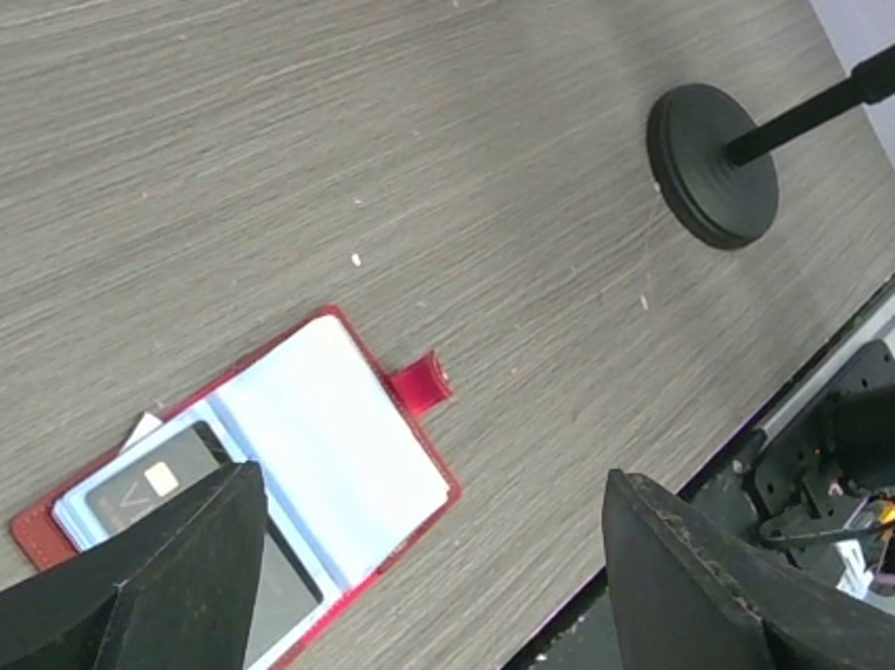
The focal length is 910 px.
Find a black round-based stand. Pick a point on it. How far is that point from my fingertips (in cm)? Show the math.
Where the fingertips would meet: at (426, 481), depth: about 14.9 cm
Black round-based stand: at (722, 193), depth: about 55.7 cm
Ahead = object depth - fingertip depth = 55.7 - 14.9 = 40.8 cm
Right of the fingertips: about 17.3 cm
Down from the fingertips: about -12.7 cm
Total distance = sqrt(ahead^2 + right^2 + down^2) = sqrt(40.8^2 + 17.3^2 + (-12.7)^2) = 46.1 cm
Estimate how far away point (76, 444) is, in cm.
32.3
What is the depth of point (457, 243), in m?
0.448
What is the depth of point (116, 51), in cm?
36.8
